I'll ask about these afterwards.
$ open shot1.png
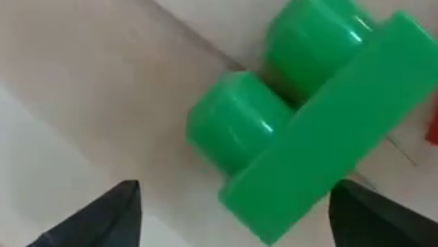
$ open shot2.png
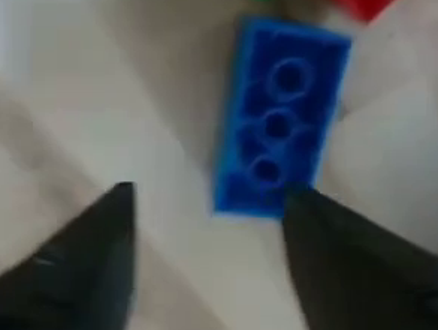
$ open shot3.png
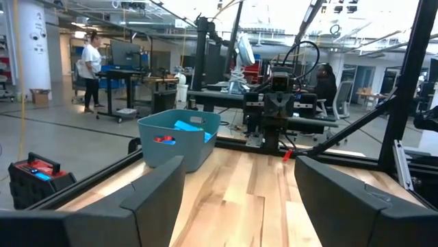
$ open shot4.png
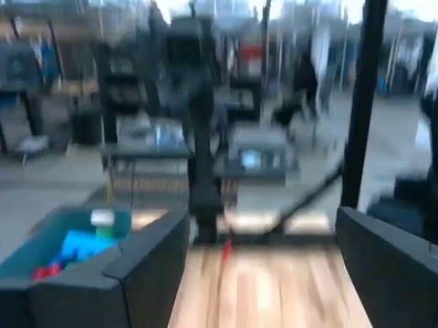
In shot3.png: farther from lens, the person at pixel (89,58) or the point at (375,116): the person at pixel (89,58)
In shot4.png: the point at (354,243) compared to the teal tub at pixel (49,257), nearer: the point at (354,243)
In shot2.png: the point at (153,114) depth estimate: 17.5 centimetres
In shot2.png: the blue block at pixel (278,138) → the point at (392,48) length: 5.6 centimetres
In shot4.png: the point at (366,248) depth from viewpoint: 8.2 centimetres
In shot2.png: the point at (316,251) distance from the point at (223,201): 8.0 centimetres
